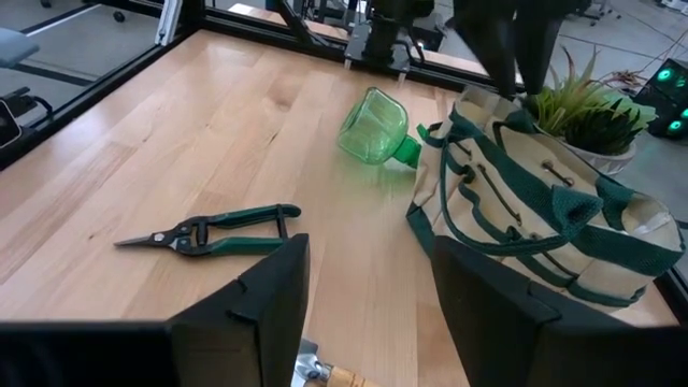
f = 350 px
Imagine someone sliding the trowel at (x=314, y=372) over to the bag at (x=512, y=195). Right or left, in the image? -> Right.
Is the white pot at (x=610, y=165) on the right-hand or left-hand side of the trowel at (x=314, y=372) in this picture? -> Right.
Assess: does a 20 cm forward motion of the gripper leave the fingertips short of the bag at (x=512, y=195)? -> No.
